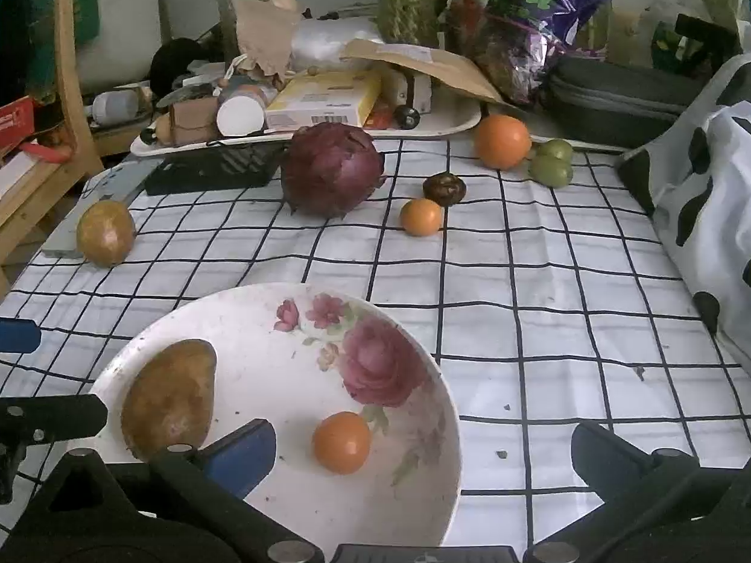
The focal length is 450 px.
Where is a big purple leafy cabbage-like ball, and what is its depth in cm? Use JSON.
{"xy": [332, 169], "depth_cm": 30.6}
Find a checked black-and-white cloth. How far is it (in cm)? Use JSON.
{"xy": [551, 317], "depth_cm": 27.3}
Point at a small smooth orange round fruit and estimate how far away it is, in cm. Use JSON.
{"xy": [341, 443], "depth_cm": 19.2}
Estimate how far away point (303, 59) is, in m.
0.48
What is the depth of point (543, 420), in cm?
22.5
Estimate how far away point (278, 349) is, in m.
0.25
